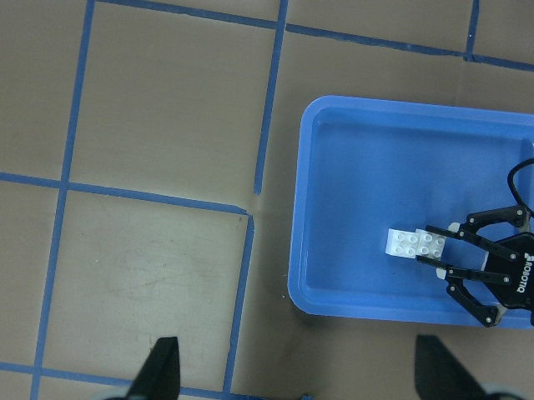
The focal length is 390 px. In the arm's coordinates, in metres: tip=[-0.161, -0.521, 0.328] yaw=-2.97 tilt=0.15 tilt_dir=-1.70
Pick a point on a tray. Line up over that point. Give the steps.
Tray: at (385, 164)
Spot straight below the gripper: (270, 254)
Gap right in the picture: about 0.149 m
Gap up in the picture: about 0.112 m
Picture right, in the arm's axes = (cos(yaw), sin(yaw)) = (cos(-2.97), sin(-2.97)) = (-0.985, -0.171)
Picture up, in the arm's axes = (-sin(yaw), cos(yaw)) = (0.171, -0.985)
Move = gap right * picture right + gap up * picture up = 0.149 * (-0.985, -0.171) + 0.112 * (0.171, -0.985) = (-0.128, -0.136) m
Target = tip + move = (-0.161, -0.521) + (-0.128, -0.136) = (-0.289, -0.657) m
Length of the move = sqrt((-0.128)^2 + (-0.136)^2) = 0.187 m
Lined up to begin with (within 0.02 m)? 0.187 >= 0.02, so no
